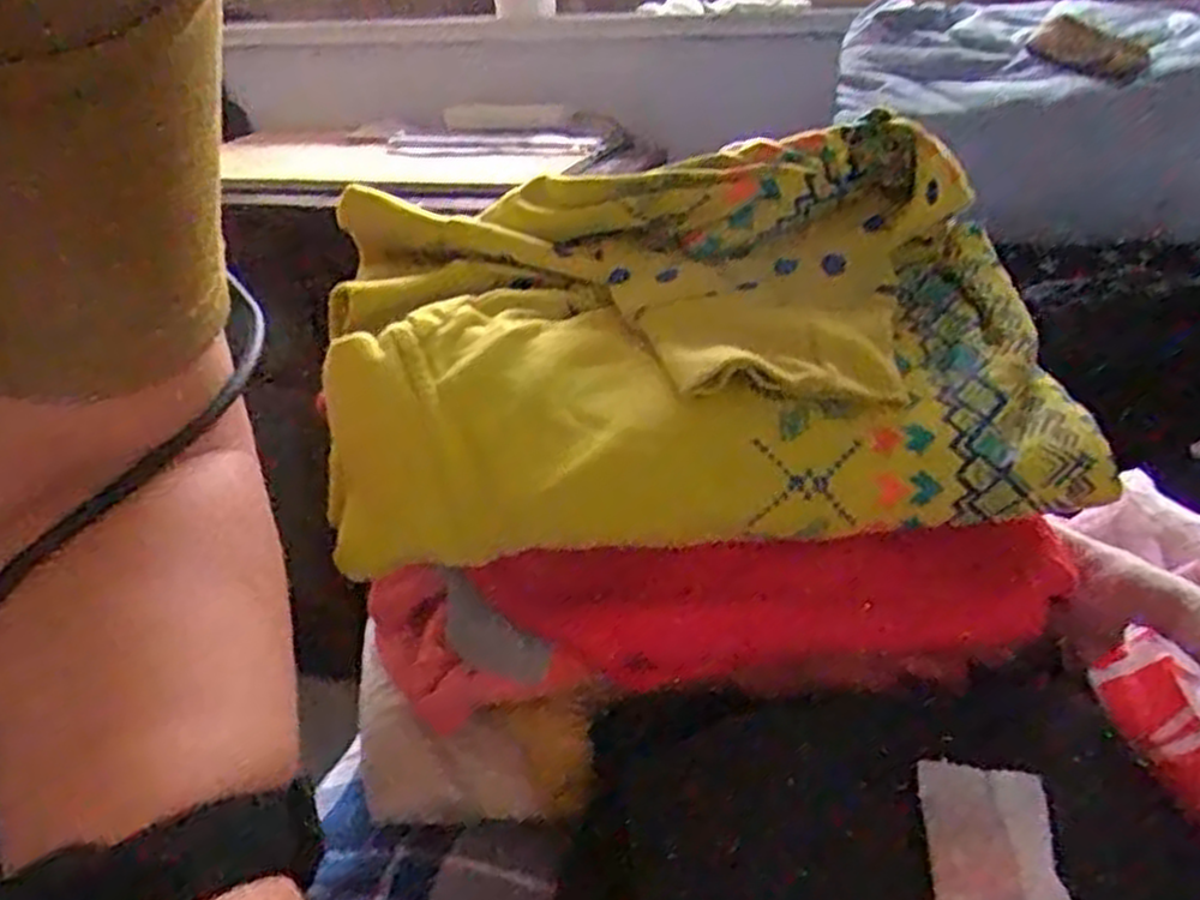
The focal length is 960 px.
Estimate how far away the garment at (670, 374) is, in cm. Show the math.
Endpoints: (328, 515), (1108, 444)
Real size ≈ 31.1 cm
Size in the image = √((1108 - 328)² + (515 - 444)²) = 783 px
Depth = focal length · real size / size in the image = 960 · 31.1 / 783 = 38.1 cm
